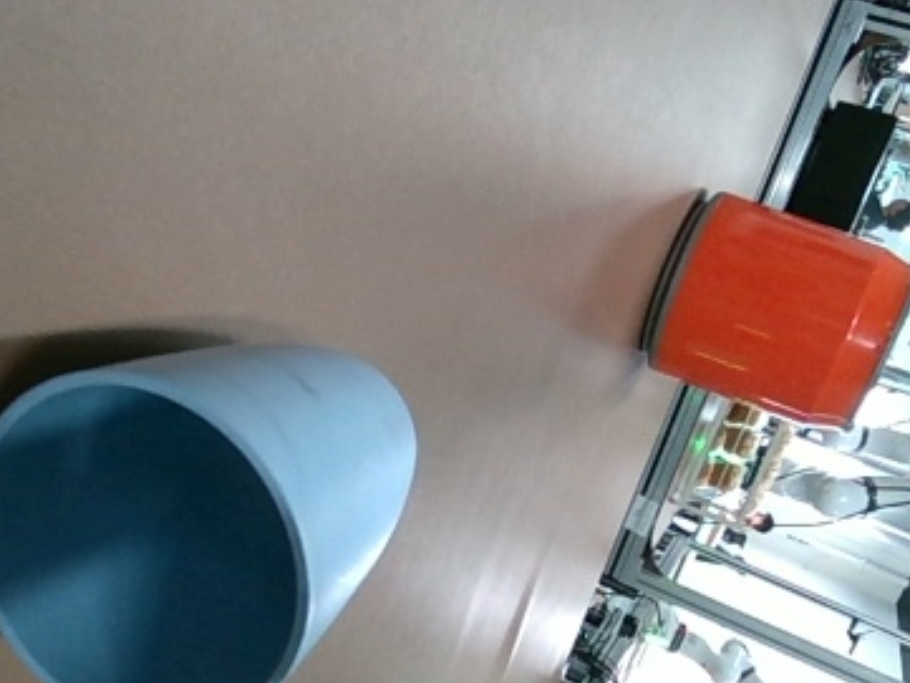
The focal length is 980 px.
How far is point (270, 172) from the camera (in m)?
0.254
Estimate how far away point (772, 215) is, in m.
0.882
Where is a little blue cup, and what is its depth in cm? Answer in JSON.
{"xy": [180, 515], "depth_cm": 26.0}
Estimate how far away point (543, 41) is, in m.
0.395
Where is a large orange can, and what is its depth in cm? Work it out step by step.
Position in the image: (780, 308)
Endpoints: (745, 398), (809, 220)
Apparent span = √((809 - 745)² + (398 - 220)²) = 189 px
Real span ≈ 16.7 cm
Distance = focal length × real span / apparent span = 980 × 16.7 / 189 = 86.6 cm
